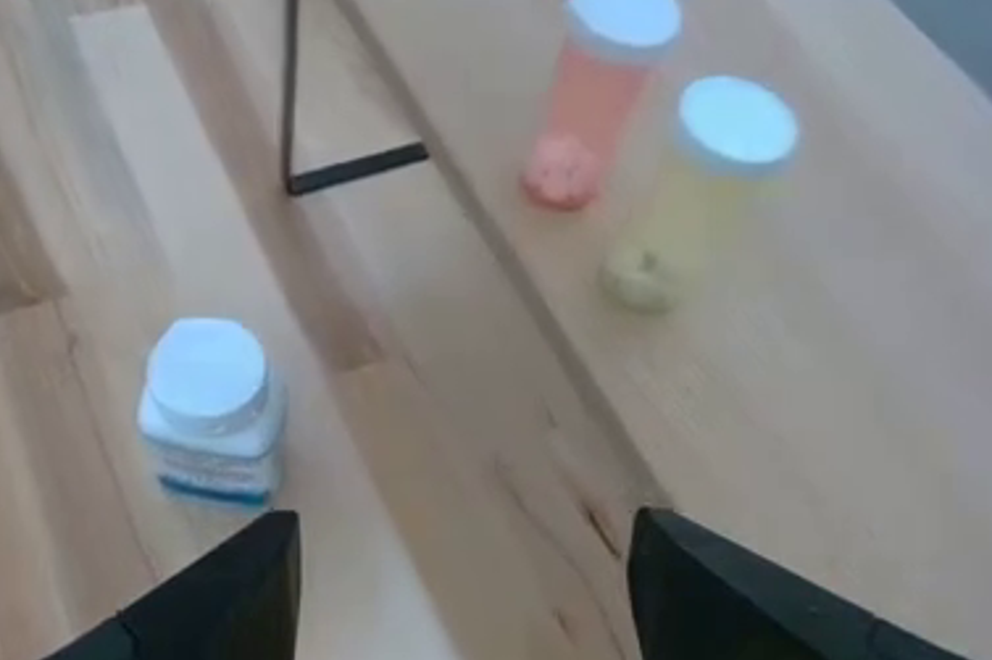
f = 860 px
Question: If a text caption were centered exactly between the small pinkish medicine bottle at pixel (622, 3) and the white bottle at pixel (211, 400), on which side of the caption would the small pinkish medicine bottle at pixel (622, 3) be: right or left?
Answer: Right

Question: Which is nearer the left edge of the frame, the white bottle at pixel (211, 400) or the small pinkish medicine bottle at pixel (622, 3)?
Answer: The white bottle

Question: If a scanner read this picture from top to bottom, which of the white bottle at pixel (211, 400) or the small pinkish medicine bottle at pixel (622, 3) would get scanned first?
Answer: The small pinkish medicine bottle

